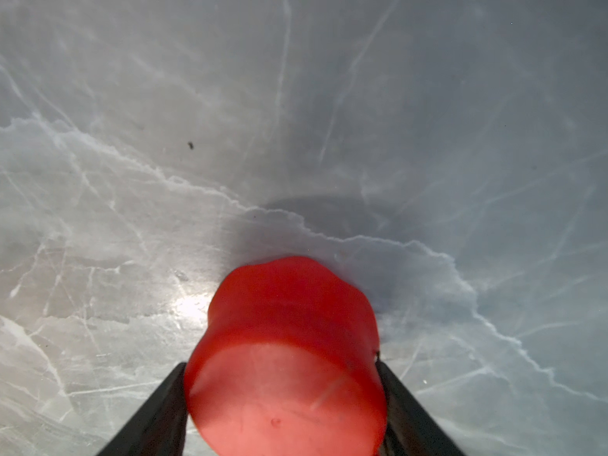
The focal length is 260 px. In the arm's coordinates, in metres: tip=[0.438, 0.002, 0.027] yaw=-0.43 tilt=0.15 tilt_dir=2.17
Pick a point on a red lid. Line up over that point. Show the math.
Red lid: at (291, 362)
Going straight down, the gripper lands at: (283, 376)
Gap right in the image: about 0.004 m
Gap up in the image: about 0.023 m
Image right, in the arm's axes = (cos(yaw), sin(yaw)) = (cos(-0.43), sin(-0.43)) = (0.909, -0.417)
Image up, in the arm's axes = (-sin(yaw), cos(yaw)) = (0.417, 0.909)
Move = gap right * image right + gap up * image up = 0.004 * (0.909, -0.417) + 0.023 * (0.417, 0.909) = (0.013, 0.019) m
New position = tip + move = (0.438, 0.002) + (0.013, 0.019) = (0.451, 0.021) m
Distance to move = sqrt(0.013^2 + 0.019^2) = 0.023 m
Lined up already (within 0.02 m)? 0.023 >= 0.02, so no
